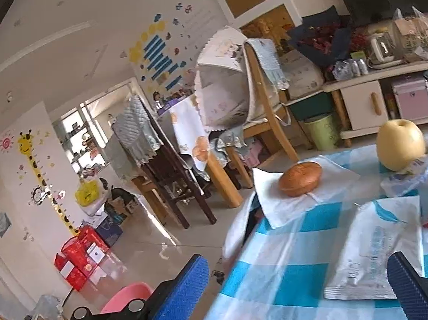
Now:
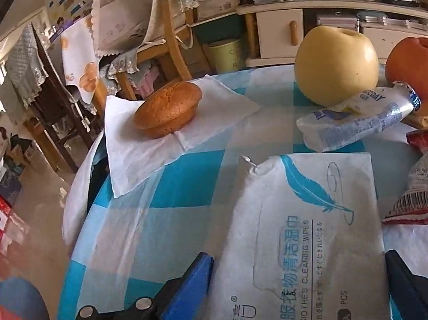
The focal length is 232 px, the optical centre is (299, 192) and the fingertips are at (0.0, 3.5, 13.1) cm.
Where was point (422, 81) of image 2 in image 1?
out of view
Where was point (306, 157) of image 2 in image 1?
[385, 200]
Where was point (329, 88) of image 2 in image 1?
[397, 160]
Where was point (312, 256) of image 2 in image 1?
[387, 242]
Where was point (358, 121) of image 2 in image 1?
[410, 178]
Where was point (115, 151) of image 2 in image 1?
[266, 204]
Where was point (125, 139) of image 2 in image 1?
[271, 197]
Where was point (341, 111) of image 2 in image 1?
[404, 173]
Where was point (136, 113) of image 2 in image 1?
[280, 181]
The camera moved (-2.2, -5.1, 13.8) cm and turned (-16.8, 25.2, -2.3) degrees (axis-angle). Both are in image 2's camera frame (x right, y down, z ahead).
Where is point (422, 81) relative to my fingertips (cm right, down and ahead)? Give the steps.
Same point in image 1: out of view, so can't triangulate
Depth ≈ 18.3 cm
Right of the camera ≈ 12.0 cm
Down from the camera ≈ -10.8 cm
Offset = (right, down, depth) - fingertips = (12.0, -10.8, 18.3) - (0.0, 3.5, 13.1) = (12.0, -14.3, 5.2) cm
Is that point where the fingertips would close? no
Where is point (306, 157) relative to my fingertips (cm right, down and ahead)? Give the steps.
Same point in image 1: (385, 200)
Lens distortion: too large to triangulate
Depth ≈ 14.4 cm
Right of the camera = (x - centre x) * depth / focal length = (306 - 299) * 14.4 / 232 = 0.4 cm
Down from the camera = (y - centre y) * depth / focal length = (157 - 192) * 14.4 / 232 = -2.2 cm
Offset = (right, down, depth) - fingertips = (0.4, -2.2, 14.4) - (0.0, 3.5, 13.1) = (0.4, -5.7, 1.3) cm
Is that point where the fingertips would close? no
